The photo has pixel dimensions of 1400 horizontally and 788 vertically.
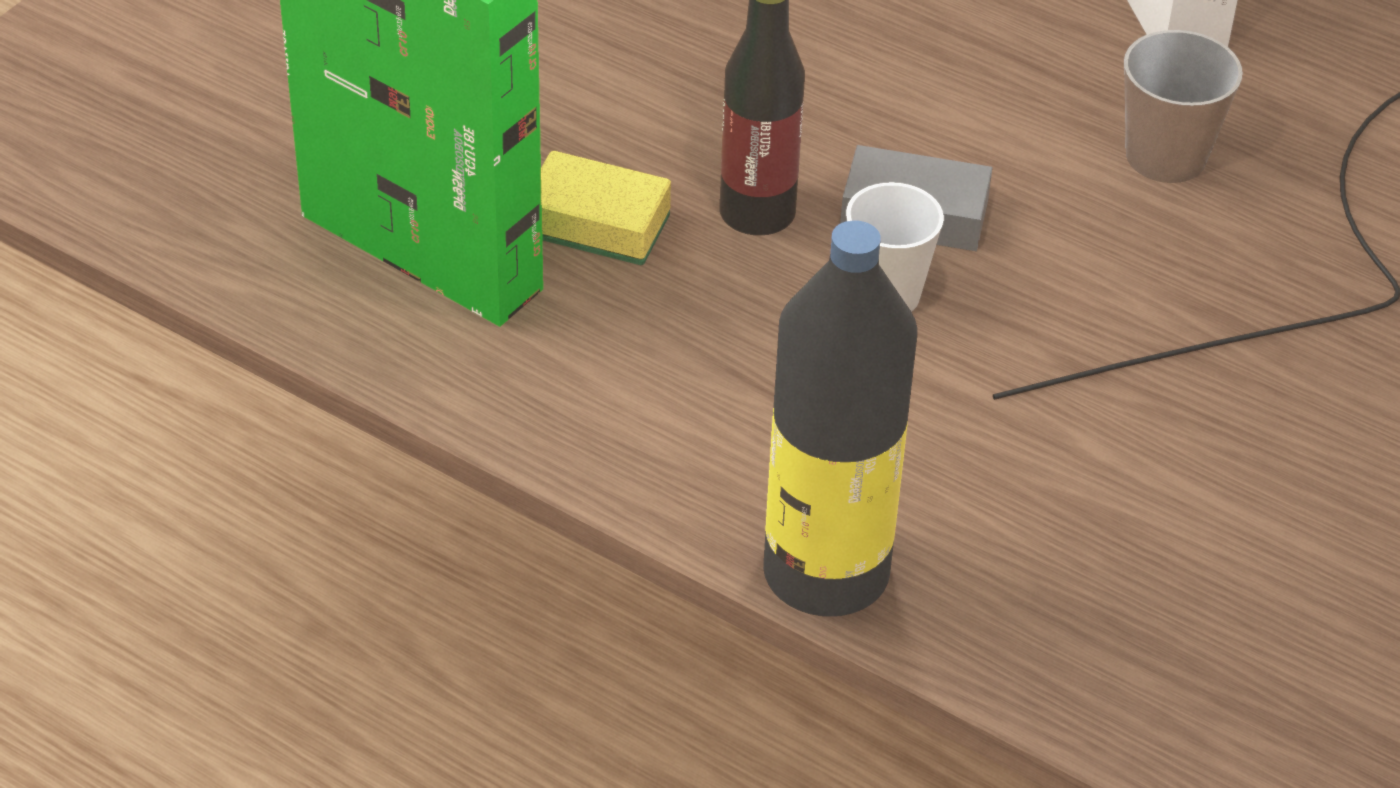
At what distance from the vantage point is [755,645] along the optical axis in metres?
2.766

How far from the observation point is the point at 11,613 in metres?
2.769

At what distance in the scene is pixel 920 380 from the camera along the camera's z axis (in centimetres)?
207.3

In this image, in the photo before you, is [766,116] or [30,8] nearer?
[766,116]

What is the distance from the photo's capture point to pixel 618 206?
7.029 ft

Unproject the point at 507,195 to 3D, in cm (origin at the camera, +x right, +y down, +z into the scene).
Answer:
(-13.8, -14.2, 201.9)

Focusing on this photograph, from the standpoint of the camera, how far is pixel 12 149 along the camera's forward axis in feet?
7.301

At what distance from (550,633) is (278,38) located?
718mm

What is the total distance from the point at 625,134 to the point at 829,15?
23.1cm

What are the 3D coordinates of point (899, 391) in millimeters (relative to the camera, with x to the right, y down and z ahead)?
(126, -2, 1778)

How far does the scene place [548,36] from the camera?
7.680 ft

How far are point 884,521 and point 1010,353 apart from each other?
278 millimetres

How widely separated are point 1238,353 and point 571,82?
1.934 feet

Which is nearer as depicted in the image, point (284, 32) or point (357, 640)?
point (284, 32)

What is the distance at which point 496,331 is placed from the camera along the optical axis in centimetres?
209.7

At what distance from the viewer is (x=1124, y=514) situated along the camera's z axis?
1986 millimetres

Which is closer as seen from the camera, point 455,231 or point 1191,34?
point 455,231
